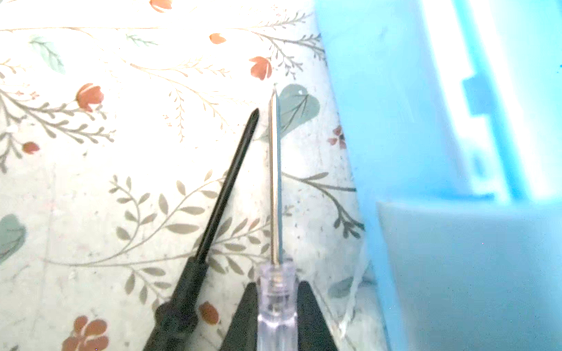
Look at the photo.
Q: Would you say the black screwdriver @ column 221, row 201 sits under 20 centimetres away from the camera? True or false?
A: True
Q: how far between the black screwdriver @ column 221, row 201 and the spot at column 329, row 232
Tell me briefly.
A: ~5.1 centimetres
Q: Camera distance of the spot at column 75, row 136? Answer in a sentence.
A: The spot at column 75, row 136 sits about 9.8 centimetres away.
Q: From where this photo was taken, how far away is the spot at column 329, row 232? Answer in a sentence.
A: It's roughly 10.8 centimetres from the lens.
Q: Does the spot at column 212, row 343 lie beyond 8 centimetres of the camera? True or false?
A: True
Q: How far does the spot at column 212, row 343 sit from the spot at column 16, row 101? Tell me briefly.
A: About 12.9 centimetres.
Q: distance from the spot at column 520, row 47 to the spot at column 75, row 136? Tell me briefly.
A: Somewhere around 21.7 centimetres.
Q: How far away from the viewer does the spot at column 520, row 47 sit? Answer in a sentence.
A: That's 11.7 centimetres.
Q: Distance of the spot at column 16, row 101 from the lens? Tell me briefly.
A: 9.7 centimetres.
